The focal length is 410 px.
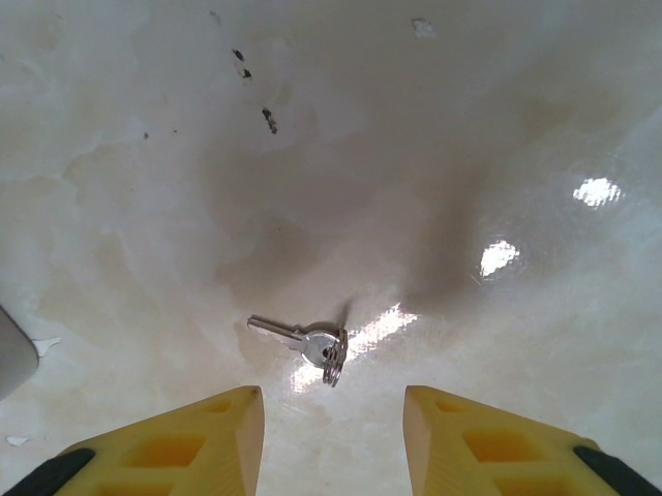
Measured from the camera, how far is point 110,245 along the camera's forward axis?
11.9cm

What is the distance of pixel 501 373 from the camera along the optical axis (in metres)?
0.116

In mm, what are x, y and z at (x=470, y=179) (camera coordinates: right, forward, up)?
(33, 97, 18)

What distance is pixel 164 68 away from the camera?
0.321ft

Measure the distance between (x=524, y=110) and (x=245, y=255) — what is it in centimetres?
7.8

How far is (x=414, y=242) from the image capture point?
0.105 metres

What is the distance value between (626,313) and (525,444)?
0.059 m

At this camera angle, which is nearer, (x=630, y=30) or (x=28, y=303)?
(x=630, y=30)

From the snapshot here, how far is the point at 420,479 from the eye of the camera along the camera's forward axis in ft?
0.263

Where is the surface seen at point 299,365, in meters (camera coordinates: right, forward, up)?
(-0.010, 0.125, -0.035)

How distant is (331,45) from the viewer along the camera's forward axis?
0.299 feet

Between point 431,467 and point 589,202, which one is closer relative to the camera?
point 431,467

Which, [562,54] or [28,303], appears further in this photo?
[28,303]

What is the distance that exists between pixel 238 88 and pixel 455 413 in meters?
0.086

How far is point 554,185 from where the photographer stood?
95mm

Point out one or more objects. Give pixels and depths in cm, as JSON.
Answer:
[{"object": "small silver key", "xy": [300, 339], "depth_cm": 12.1}]

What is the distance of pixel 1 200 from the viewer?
4.67 inches

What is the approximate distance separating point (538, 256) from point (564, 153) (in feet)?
0.084
